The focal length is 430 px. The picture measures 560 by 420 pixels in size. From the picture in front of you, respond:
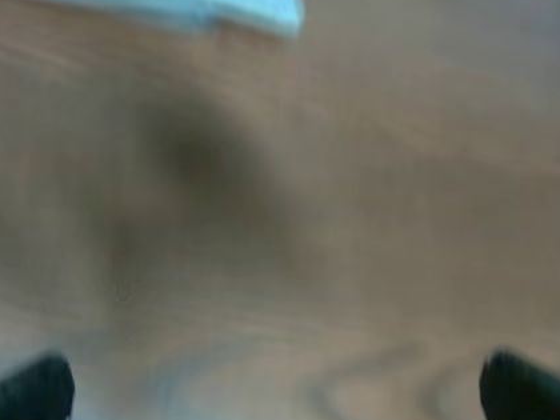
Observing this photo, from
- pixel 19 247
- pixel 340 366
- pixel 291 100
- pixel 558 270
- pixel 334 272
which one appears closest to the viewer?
pixel 19 247

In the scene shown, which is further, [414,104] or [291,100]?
[414,104]

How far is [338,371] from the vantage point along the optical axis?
1.039ft

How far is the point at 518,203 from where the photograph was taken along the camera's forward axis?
16.90 inches

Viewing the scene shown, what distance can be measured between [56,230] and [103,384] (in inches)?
4.17

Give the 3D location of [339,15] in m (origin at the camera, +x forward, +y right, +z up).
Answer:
(0.432, 0.058, 0.192)

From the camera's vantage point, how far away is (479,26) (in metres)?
0.496

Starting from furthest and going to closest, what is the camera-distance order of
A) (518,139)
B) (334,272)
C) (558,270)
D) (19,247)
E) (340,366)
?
1. (518,139)
2. (558,270)
3. (334,272)
4. (340,366)
5. (19,247)

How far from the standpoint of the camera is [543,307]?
0.398 meters

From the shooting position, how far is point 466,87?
1.499 ft

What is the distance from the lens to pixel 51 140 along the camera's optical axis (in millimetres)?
306

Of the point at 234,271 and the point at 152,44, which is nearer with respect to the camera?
the point at 234,271

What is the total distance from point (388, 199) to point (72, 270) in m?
0.256

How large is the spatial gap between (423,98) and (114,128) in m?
0.292

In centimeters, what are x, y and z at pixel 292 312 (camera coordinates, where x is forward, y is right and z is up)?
(32.1, 0.9, -7.6)

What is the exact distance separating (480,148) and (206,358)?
333 millimetres

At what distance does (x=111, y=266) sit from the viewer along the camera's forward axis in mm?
291

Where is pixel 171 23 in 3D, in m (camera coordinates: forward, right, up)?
(0.355, -0.089, 0.152)

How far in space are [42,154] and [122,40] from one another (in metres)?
0.115

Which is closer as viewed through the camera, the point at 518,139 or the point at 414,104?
the point at 414,104

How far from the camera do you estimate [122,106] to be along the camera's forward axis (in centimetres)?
33.1

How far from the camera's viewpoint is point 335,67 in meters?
0.409

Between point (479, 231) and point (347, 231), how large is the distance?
0.450ft
